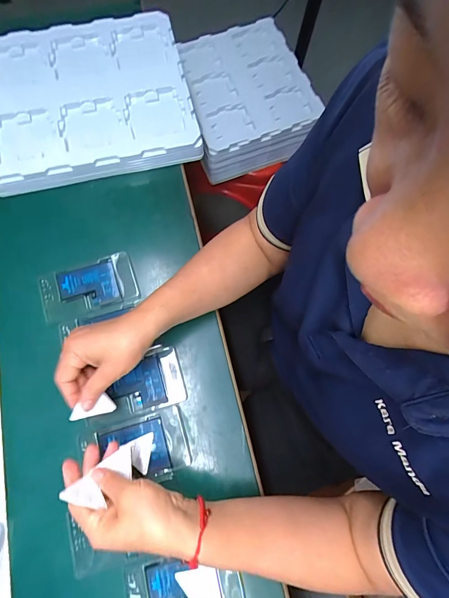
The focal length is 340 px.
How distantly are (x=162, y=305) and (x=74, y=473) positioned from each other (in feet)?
0.636

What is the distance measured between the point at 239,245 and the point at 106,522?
1.094 ft

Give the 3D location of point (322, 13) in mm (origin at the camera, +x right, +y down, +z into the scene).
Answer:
(266, -776, 913)

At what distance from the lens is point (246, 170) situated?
2.677 feet

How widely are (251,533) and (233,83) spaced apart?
32.90 inches

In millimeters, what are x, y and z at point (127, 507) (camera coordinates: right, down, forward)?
(-89, 192, 310)

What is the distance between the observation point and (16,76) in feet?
1.738

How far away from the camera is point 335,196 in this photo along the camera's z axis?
0.276 meters

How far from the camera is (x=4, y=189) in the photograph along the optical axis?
498 mm

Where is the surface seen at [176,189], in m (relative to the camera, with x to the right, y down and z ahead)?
(-0.081, -0.183, 0.565)

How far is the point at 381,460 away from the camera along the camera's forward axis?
28.0cm

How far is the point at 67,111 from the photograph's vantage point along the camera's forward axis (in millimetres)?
521

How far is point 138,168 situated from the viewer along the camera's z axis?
52.6 cm

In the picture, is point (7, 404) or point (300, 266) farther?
point (7, 404)

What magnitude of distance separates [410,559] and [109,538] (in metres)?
0.254

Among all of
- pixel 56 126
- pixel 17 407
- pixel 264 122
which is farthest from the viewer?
pixel 264 122

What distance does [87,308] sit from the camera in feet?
1.514

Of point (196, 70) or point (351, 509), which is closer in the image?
point (351, 509)

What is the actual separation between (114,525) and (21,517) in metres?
0.185

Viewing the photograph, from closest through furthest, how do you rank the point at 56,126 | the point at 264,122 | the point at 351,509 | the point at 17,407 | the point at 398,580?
the point at 398,580
the point at 351,509
the point at 17,407
the point at 56,126
the point at 264,122

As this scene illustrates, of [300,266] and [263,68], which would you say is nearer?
[300,266]

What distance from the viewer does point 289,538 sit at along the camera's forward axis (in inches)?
13.12

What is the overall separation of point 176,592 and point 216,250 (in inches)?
15.66
